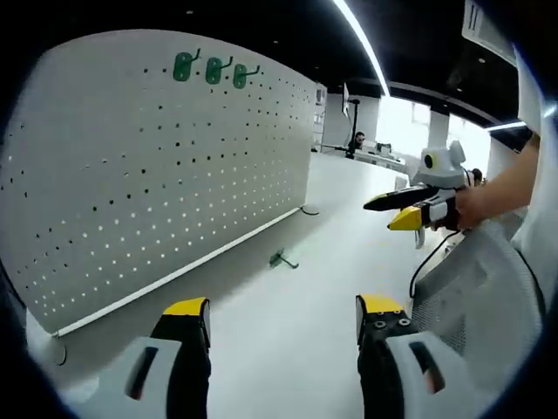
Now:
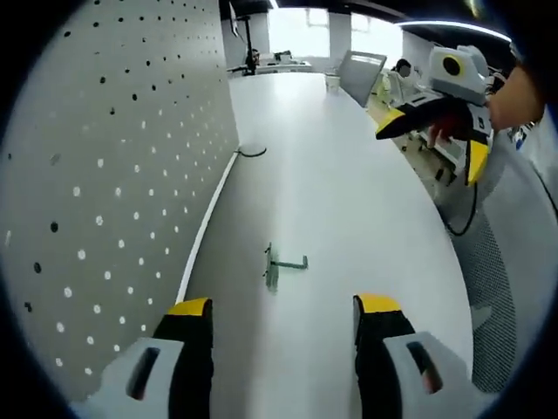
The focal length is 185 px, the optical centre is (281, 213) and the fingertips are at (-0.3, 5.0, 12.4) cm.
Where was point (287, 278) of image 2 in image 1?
[282, 266]
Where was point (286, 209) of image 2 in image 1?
[306, 242]
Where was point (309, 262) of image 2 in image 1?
[300, 267]
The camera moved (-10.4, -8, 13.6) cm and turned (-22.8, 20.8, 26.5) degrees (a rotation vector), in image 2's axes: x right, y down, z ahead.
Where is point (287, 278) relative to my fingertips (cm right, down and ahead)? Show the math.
Same point in image 1: (282, 266)
Lens distortion: small
With the camera's turn undone = (282, 266) rotated by (22.8, -20.8, -26.5) degrees = (222, 203)
Shift in y = 203 − 278 = -75 px
Pixels from centre = 203 − 213 = -10 px
Depth = (focal length × move down − pixels from centre × move ahead) ÷ shift = (185 × (-8) − (-10) × 13.6) ÷ (-75) = (-1480 − (-136)) ÷ (-75) = -1344 ÷ (-75) = 17.9 cm
Right of the camera ≈ 0.6 cm
Down from the camera ≈ 6.5 cm
Offset = (right, down, depth) − fingertips = (0.6, 6.5, 17.9) − (-0.3, 5.0, 12.4) = (0.9, 1.5, 5.5) cm
Is that point where the fingertips would close? no
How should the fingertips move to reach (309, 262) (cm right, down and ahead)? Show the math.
Same point in image 1: (300, 267)
Lens distortion: small
With the camera's turn undone = (300, 267) rotated by (22.8, -20.8, -26.5) degrees = (239, 196)
Shift in x = 239 − 309 = -70 px
Pixels from centre = 239 − 281 = -42 px
Depth = (focal length × move right − pixels from centre × move ahead) ÷ shift = (185 × (-10.4) − (-42) × 13.6) ÷ (-70) = (-1924 − (-571.2)) ÷ (-70) = -1352.8 ÷ (-70) = 19.3 cm
Right of the camera ≈ 3.1 cm
Down from the camera ≈ 5.2 cm
Offset = (right, down, depth) − fingertips = (3.1, 5.2, 19.3) − (-0.3, 5.0, 12.4) = (3.4, 0.2, 6.9) cm
Is that point where the fingertips would close? no
